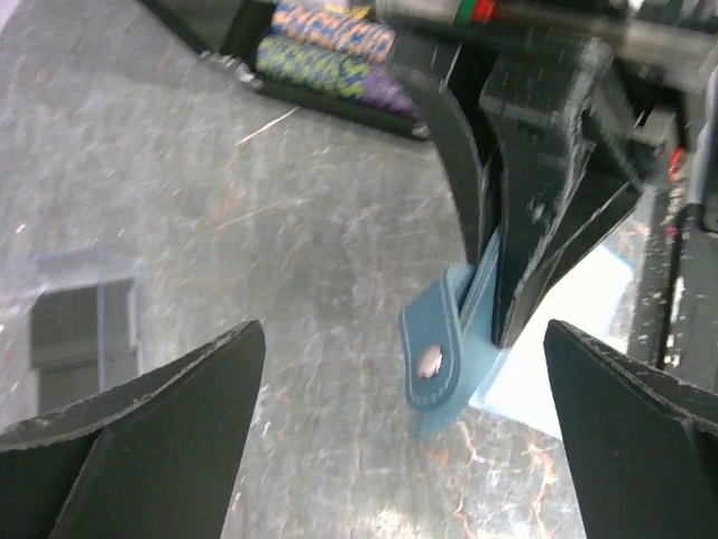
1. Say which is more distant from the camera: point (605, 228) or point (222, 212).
point (222, 212)
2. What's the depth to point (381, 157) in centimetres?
48.2
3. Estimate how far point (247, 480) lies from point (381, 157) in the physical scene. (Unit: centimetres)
31.6
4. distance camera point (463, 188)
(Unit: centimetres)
15.1
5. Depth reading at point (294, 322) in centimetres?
44.8
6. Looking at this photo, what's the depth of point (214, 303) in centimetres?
46.0
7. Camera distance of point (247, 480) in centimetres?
41.8
